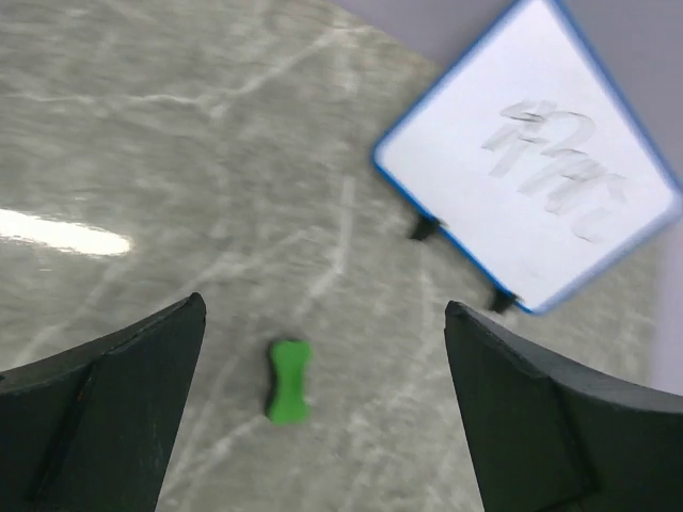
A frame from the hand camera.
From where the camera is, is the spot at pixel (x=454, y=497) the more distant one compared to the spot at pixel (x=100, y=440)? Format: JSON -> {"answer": true}
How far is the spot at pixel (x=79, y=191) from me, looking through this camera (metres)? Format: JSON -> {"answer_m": 0.316}
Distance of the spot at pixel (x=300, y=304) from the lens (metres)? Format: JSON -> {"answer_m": 0.402}
